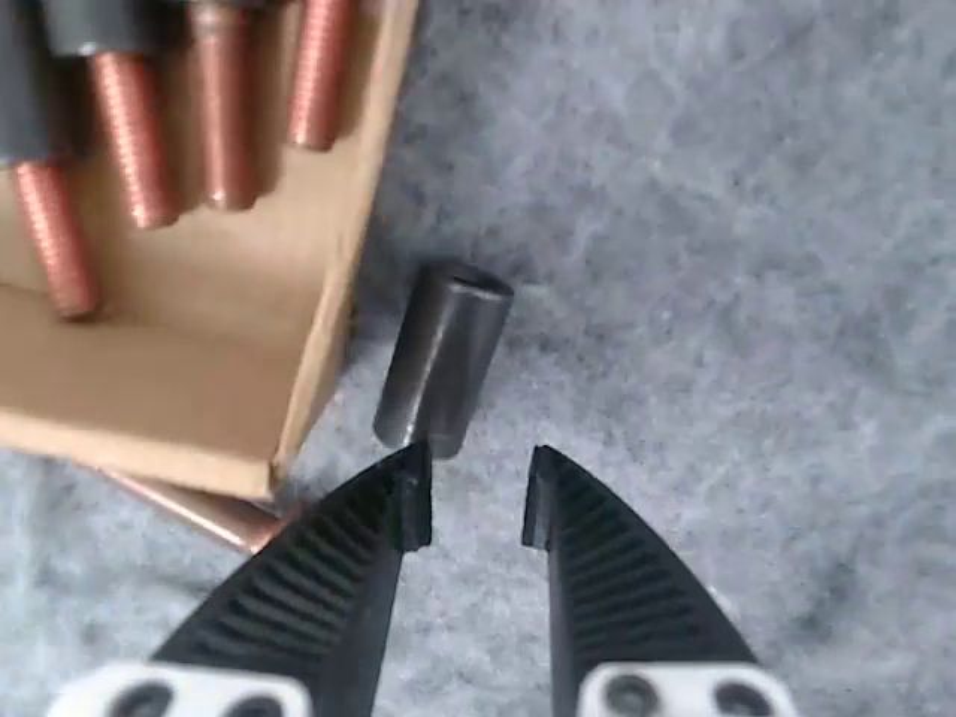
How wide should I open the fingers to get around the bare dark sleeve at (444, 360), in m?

Approximately 0.018 m.

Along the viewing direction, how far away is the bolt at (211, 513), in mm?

Approximately 144 mm.

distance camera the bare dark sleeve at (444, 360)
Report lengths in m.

Approximately 0.128 m.

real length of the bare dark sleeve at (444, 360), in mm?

Approximately 36 mm.

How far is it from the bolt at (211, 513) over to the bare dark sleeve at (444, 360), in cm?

Approximately 6.2 cm.

